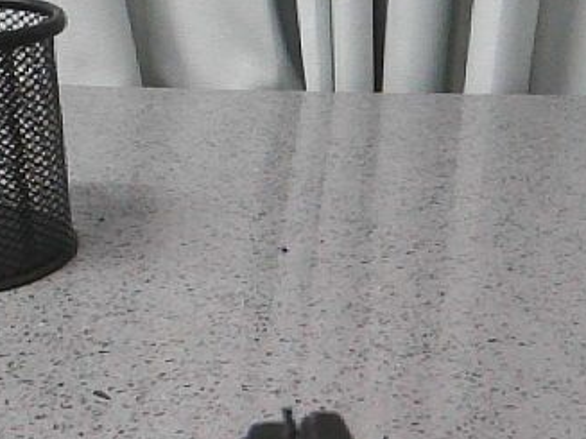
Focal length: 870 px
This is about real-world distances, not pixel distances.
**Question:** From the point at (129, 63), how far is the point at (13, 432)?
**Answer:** Roughly 0.404 m.

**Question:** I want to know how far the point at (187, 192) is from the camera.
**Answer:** About 0.428 m from the camera.

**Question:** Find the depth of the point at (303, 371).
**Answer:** Depth: 0.284 m.

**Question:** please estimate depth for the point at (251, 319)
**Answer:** It's about 0.316 m away.

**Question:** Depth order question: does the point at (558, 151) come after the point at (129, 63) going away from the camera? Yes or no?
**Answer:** No

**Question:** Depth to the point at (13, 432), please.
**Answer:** Close to 0.254 m.

